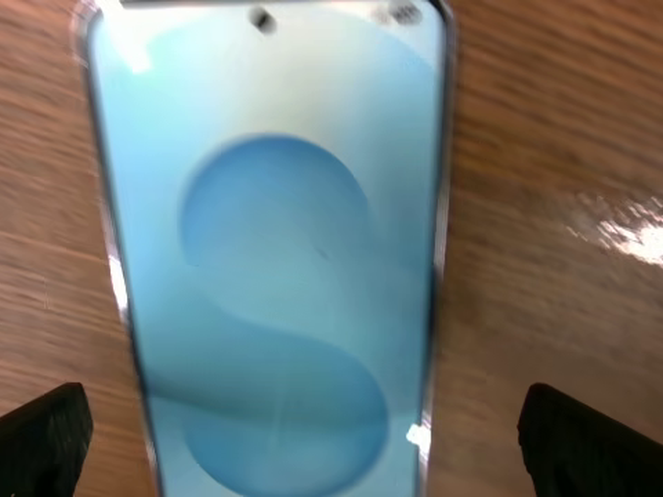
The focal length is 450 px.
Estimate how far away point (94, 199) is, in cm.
10.1
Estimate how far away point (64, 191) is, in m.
0.100
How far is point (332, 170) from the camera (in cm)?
9.7
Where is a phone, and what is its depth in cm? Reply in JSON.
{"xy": [271, 102], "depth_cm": 9.3}
